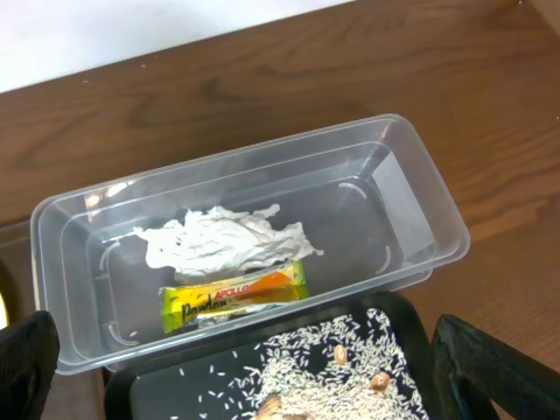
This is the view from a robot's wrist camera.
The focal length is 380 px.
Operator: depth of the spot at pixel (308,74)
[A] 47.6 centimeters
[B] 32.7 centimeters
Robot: [A]
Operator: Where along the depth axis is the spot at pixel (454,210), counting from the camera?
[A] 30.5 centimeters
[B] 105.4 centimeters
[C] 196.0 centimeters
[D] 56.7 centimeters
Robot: [A]
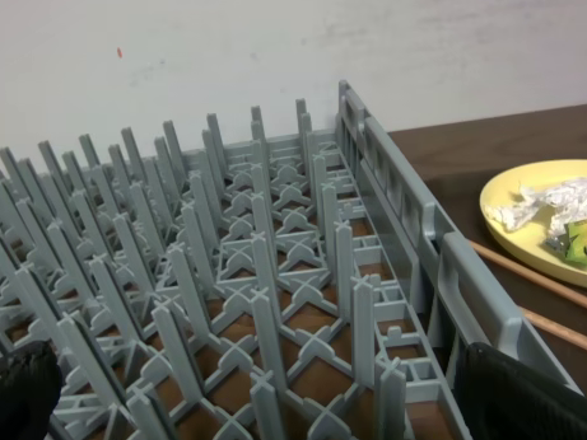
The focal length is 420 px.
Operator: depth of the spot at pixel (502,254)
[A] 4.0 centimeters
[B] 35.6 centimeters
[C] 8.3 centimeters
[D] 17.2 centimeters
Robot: [B]
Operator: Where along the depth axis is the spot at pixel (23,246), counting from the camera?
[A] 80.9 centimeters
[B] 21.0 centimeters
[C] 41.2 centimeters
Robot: [C]
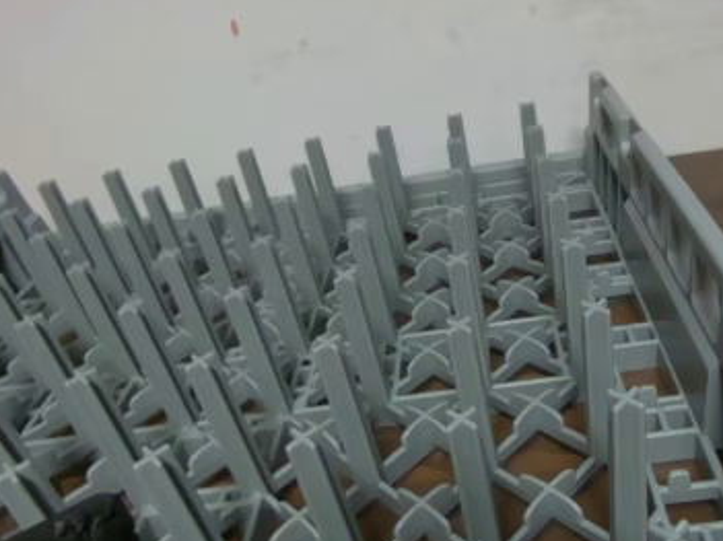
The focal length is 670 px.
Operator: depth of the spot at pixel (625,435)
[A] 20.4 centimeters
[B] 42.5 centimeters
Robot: [A]
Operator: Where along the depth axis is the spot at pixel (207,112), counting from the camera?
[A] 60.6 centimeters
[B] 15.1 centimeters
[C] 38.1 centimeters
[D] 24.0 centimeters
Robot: [A]
